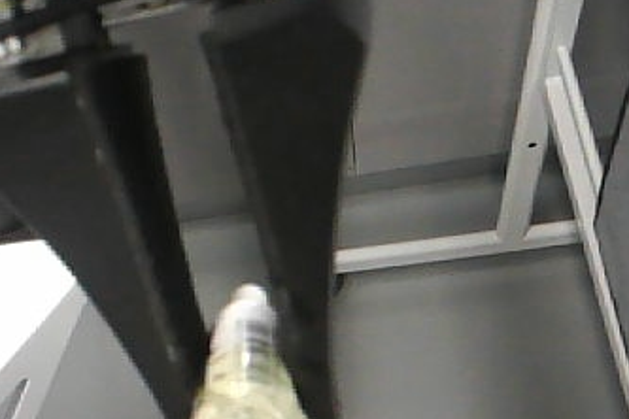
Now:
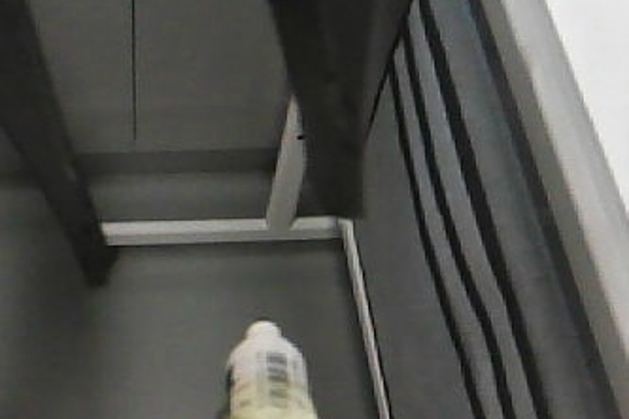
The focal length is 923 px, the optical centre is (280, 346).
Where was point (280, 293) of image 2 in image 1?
[516, 312]
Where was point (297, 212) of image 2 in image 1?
[531, 219]
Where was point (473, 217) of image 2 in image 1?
out of view
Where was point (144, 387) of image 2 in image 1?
[380, 416]
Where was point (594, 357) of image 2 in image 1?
out of view
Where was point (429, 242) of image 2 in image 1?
out of view
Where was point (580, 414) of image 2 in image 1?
out of view
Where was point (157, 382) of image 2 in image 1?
[393, 410]
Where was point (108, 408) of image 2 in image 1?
out of view
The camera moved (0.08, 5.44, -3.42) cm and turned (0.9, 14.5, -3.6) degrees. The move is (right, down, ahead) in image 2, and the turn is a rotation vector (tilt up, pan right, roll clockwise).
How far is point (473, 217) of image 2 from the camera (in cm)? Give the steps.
Same point in image 1: out of view, so can't triangulate
Depth by eye ≈ 56.7 cm
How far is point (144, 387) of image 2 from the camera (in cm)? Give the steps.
Same point in image 1: (380, 416)
Lens distortion: small
Corrected for the turn = (380, 416) rotated by (-0.9, -14.5, 3.6) degrees = (140, 430)
Parallax in y = 430 - 387 = 43 px
Pixels from centre = 430 - 346 = 84 px
Depth = (focal length × move down - pixels from centre × move ahead) / parallax = (923 × 5.44 - 84 × (-3.42)) / 43 = (5021.12 - (-287.28)) / 43 = 5308.4 / 43 = 123.5 cm
